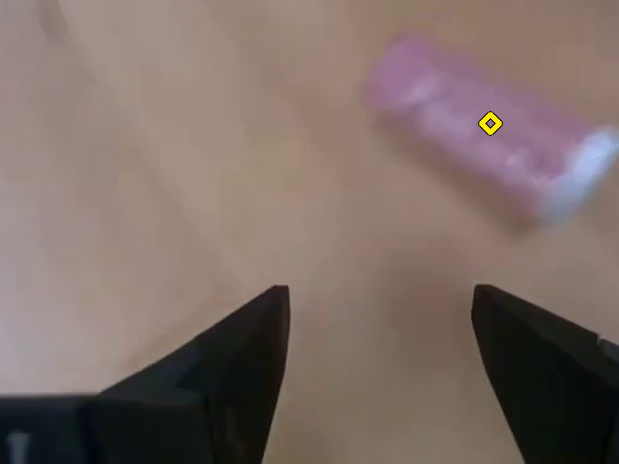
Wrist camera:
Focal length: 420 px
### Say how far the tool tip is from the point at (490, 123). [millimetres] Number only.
64

